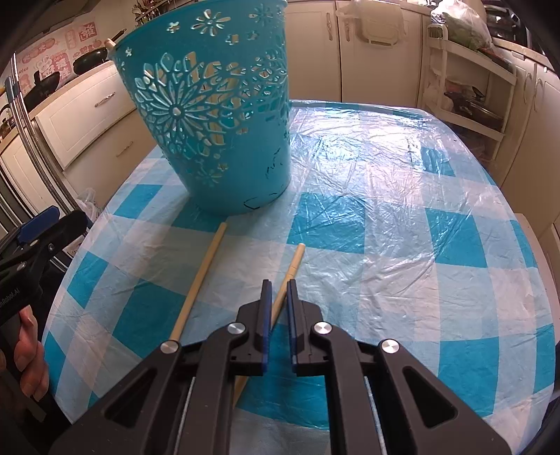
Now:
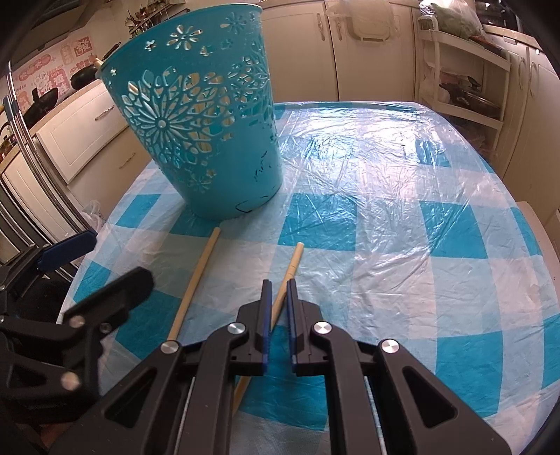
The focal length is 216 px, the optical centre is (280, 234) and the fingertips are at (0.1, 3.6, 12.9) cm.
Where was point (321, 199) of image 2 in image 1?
[329, 200]
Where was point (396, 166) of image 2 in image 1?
[403, 172]
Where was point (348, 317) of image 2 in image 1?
[357, 319]
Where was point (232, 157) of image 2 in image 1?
[245, 152]
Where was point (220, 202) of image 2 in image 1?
[228, 197]
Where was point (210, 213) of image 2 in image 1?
[217, 208]
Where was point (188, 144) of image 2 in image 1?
[201, 135]
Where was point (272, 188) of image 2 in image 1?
[281, 186]
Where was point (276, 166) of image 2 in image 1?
[287, 163]
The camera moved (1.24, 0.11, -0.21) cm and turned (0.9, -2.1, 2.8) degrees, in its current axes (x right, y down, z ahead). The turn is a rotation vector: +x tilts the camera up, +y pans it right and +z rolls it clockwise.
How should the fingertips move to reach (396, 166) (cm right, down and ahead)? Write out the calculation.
Same point in image 1: (403, 172)
Lens distortion: too large to triangulate
Depth ≈ 18.4 cm
Right of the camera ≈ 11.5 cm
Down from the camera ≈ -6.7 cm
From the fingertips = (right, down, depth) - fingertips = (11.5, -6.7, 18.4) - (0.1, 3.6, 12.9) = (11.4, -10.3, 5.5) cm
Is that point where the fingertips would close? no
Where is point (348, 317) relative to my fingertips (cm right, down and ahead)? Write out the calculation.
Same point in image 1: (357, 319)
Lens distortion: too large to triangulate
Depth ≈ 11.1 cm
Right of the camera ≈ 3.9 cm
Down from the camera ≈ 4.7 cm
From the fingertips = (right, down, depth) - fingertips = (3.9, 4.7, 11.1) - (0.1, 3.6, 12.9) = (3.8, 1.1, -1.8) cm
Is that point where the fingertips would close? maybe
